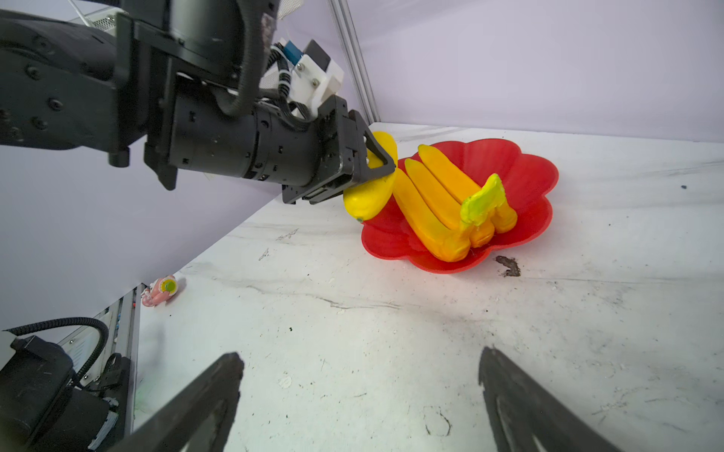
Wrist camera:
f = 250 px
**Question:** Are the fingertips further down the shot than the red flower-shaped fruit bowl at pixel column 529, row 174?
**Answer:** Yes

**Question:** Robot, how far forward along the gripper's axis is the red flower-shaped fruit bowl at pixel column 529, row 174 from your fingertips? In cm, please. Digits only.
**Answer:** 24.5

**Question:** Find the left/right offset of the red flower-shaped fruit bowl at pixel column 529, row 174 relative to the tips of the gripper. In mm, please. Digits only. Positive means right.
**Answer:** 220

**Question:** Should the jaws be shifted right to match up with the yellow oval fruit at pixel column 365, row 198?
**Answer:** Yes

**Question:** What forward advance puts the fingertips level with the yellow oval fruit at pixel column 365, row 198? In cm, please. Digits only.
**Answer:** 18.4

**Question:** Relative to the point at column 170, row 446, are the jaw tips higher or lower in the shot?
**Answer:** Higher

